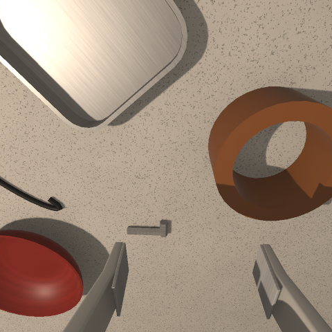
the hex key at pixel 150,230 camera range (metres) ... 0.274
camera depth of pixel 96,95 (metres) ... 0.205
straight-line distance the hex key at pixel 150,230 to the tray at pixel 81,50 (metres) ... 0.190
